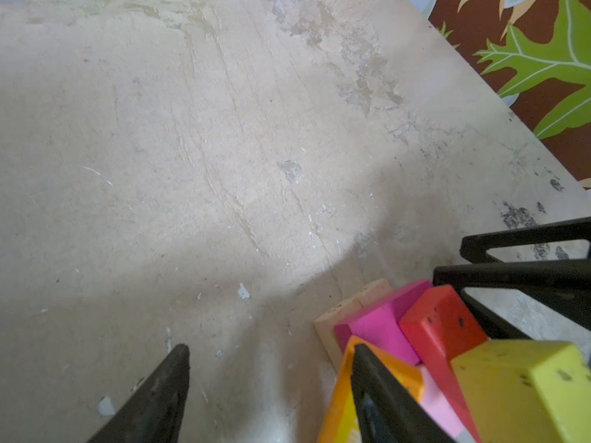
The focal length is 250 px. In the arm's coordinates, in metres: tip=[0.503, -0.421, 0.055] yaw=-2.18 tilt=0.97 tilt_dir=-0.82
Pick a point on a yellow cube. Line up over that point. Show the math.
Yellow cube: at (532, 392)
Spot straight below the gripper: (249, 360)
Gap right in the image ~ 0.080 m
Gap up in the image ~ -0.009 m
Image right, in the arm's axes = (cos(yaw), sin(yaw)) = (cos(-2.18), sin(-2.18)) = (-0.572, -0.820)
Image up, in the arm's axes = (-sin(yaw), cos(yaw)) = (0.820, -0.572)
Move = gap right * image right + gap up * image up = 0.080 * (-0.572, -0.820) + (-0.009) * (0.820, -0.572) = (-0.053, -0.060) m
Target = tip + move = (0.503, -0.421) + (-0.053, -0.060) = (0.450, -0.481) m
Distance to move = sqrt((-0.053)**2 + (-0.060)**2) = 0.080 m
Lined up already (within 0.02 m)? 0.080 >= 0.02, so no
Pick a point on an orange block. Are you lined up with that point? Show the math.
Orange block: at (340, 426)
Spot straight below the gripper: (249, 360)
Gap right in the image ~ 0.029 m
Gap up in the image ~ -0.021 m
Image right, in the arm's axes = (cos(yaw), sin(yaw)) = (cos(-2.18), sin(-2.18)) = (-0.572, -0.820)
Image up, in the arm's axes = (-sin(yaw), cos(yaw)) = (0.820, -0.572)
Move = gap right * image right + gap up * image up = 0.029 * (-0.572, -0.820) + (-0.021) * (0.820, -0.572) = (-0.034, -0.012) m
Target = tip + move = (0.503, -0.421) + (-0.034, -0.012) = (0.469, -0.433) m
Distance to move = sqrt((-0.034)**2 + (-0.012)**2) = 0.036 m
Lined up (within 0.02 m)? 0.036 >= 0.02, so no
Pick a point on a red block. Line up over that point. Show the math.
Red block: at (439, 325)
Spot straight below the gripper: (249, 360)
Gap right in the image ~ 0.075 m
Gap up in the image ~ 0.012 m
Image right, in the arm's axes = (cos(yaw), sin(yaw)) = (cos(-2.18), sin(-2.18)) = (-0.572, -0.820)
Image up, in the arm's axes = (-sin(yaw), cos(yaw)) = (0.820, -0.572)
Move = gap right * image right + gap up * image up = 0.075 * (-0.572, -0.820) + 0.012 * (0.820, -0.572) = (-0.033, -0.068) m
Target = tip + move = (0.503, -0.421) + (-0.033, -0.068) = (0.470, -0.489) m
Distance to move = sqrt((-0.033)**2 + (-0.068)**2) = 0.076 m
Lined up already (within 0.02 m)? 0.076 >= 0.02, so no
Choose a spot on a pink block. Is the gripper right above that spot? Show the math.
Pink block: at (372, 323)
Spot straight below the gripper: (249, 360)
Gap right in the image ~ 0.053 m
Gap up in the image ~ 0.014 m
Image right, in the arm's axes = (cos(yaw), sin(yaw)) = (cos(-2.18), sin(-2.18)) = (-0.572, -0.820)
Image up, in the arm's axes = (-sin(yaw), cos(yaw)) = (0.820, -0.572)
Move = gap right * image right + gap up * image up = 0.053 * (-0.572, -0.820) + 0.014 * (0.820, -0.572) = (-0.019, -0.051) m
Target = tip + move = (0.503, -0.421) + (-0.019, -0.051) = (0.484, -0.472) m
Distance to move = sqrt((-0.019)**2 + (-0.051)**2) = 0.054 m
Lined up (within 0.02 m)? 0.054 >= 0.02, so no
